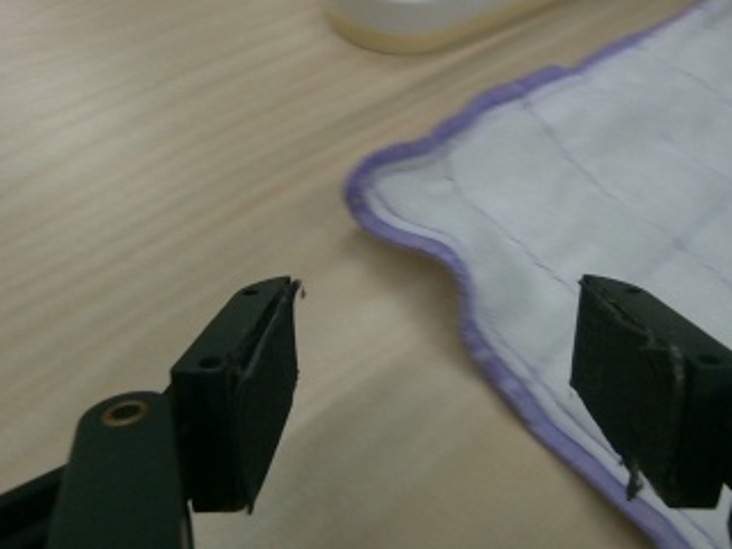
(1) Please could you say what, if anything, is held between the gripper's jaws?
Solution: Nothing is held
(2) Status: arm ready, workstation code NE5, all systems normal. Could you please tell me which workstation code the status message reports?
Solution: The workstation code is NE5.
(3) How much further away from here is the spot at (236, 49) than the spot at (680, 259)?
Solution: 0.052 m
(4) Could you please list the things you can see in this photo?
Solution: There is a white cloth with a purple edge, part of a white object with a yellowish base, a wood-grain surface and two black gripper jaws.
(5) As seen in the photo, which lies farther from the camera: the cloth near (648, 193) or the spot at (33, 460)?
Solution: The cloth near (648, 193)
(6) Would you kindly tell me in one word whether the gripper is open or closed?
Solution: Open
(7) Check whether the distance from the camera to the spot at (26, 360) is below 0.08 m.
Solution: No
